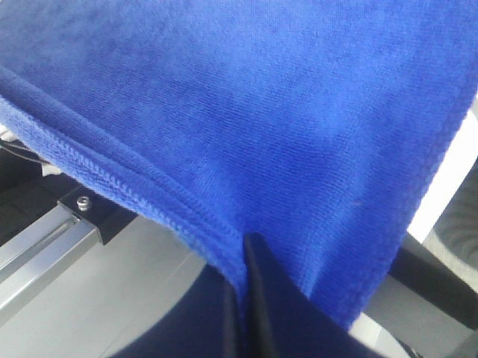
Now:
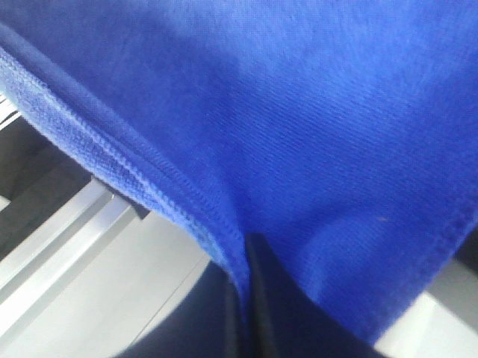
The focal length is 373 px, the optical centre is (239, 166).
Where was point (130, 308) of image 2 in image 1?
[82, 341]
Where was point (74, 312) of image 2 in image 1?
[26, 338]
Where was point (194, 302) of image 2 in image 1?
on the gripper
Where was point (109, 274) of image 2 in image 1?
[65, 300]
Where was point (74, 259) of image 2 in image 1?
[33, 280]
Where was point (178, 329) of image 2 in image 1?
on the gripper
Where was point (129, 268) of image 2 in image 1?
[85, 297]
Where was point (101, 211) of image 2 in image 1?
[62, 235]
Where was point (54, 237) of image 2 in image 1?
[13, 260]
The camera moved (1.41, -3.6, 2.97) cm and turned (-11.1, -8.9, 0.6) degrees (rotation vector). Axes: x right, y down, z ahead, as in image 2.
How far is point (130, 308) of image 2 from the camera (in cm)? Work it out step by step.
Match in image 1: (82, 341)
Lens distortion: small
Corrected for the turn = (82, 341) rotated by (11.1, 8.9, -0.6) degrees = (156, 254)
Disparity in y = 254 − 308 = -54 px
Pixels from centre = 254 − 166 = 88 px
Depth = (focal length × move down − pixels from centre × move ahead) ÷ disparity = (373 × (-3.6) − 88 × 2.97) ÷ (-54) = (-1342.8 − 261.36) ÷ (-54) = -1604.16 ÷ (-54) = 29.7 cm
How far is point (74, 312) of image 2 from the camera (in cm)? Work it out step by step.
Match in image 1: (26, 338)
Lens distortion: small
Corrected for the turn = (26, 338) rotated by (11.1, 8.9, -0.6) degrees = (109, 250)
Disparity in y = 250 − 312 = -62 px
Pixels from centre = 250 − 166 = 84 px
Depth = (focal length × move down − pixels from centre × move ahead) ÷ disparity = (373 × (-3.6) − 84 × 2.97) ÷ (-62) = (-1342.8 − 249.48) ÷ (-62) = -1592.28 ÷ (-62) = 25.7 cm
